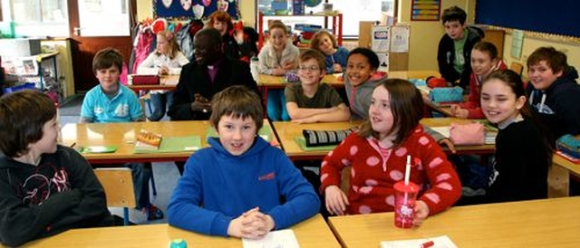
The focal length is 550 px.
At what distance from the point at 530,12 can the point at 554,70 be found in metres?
3.46

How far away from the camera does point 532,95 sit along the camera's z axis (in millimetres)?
3732

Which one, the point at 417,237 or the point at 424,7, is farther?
the point at 424,7

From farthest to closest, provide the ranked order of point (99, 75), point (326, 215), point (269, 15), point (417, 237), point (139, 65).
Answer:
point (269, 15), point (139, 65), point (99, 75), point (326, 215), point (417, 237)

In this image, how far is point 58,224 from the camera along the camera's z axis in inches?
72.9

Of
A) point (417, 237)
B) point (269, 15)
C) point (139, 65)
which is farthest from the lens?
point (269, 15)

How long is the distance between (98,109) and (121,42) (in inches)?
175

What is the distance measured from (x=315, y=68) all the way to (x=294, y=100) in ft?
0.85

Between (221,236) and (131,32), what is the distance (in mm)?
6476

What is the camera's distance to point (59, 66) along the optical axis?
7.52 m

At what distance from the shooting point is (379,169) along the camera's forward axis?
229cm

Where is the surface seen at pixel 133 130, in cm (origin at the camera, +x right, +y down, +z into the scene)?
(-94, 4, 332)

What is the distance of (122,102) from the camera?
365 cm

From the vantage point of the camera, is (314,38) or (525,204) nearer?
(525,204)

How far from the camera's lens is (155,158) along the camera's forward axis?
290cm

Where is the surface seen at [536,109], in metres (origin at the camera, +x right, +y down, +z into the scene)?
(1.61, -0.10, 3.60)

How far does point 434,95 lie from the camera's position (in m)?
4.23

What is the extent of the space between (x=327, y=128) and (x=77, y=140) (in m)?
1.46

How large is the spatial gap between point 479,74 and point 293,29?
12.8ft

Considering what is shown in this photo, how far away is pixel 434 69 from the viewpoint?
26.9 ft

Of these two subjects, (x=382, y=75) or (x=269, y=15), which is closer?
(x=382, y=75)

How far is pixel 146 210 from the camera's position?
3760 mm

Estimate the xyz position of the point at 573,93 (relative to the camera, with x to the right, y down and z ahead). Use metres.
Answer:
(1.71, -0.18, 3.33)
